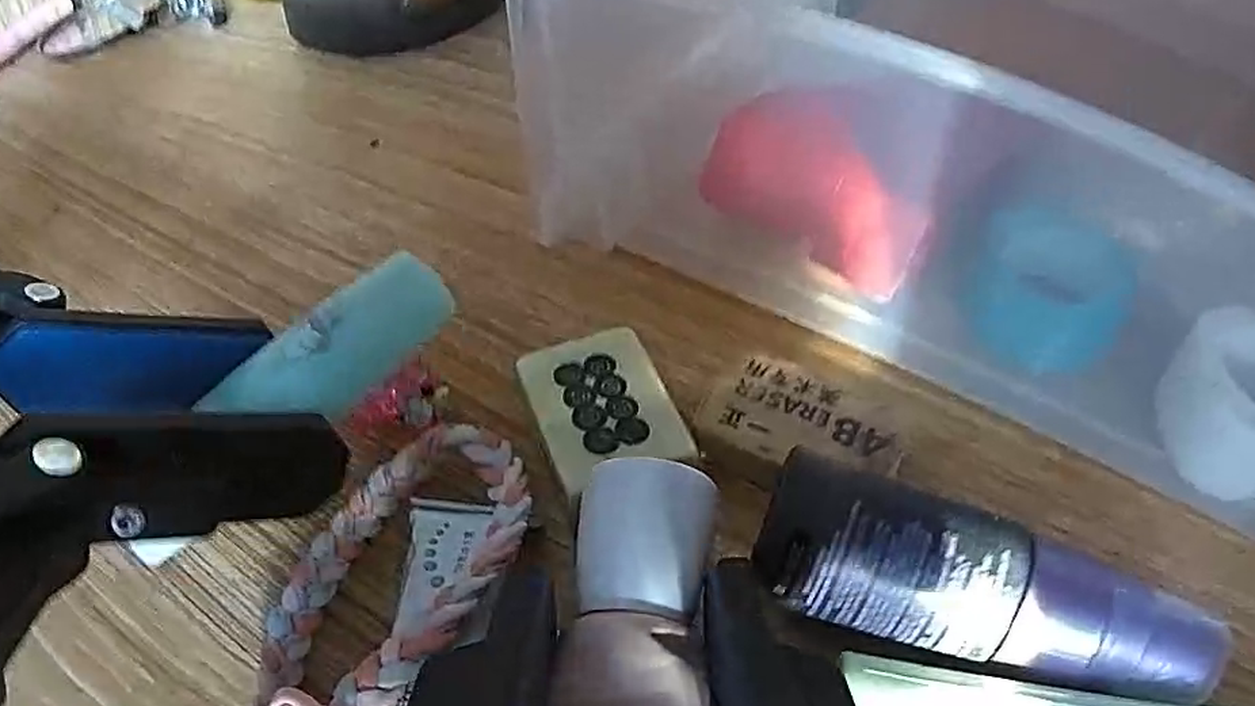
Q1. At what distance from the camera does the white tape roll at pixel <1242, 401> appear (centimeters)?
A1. Approximately 12.3 centimeters.

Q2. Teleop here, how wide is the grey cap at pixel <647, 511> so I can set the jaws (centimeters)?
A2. Roughly 1.9 centimeters.

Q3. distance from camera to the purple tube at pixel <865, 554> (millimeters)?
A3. 118 millimeters, roughly.

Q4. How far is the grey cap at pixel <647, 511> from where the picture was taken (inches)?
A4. 4.6 inches, roughly.

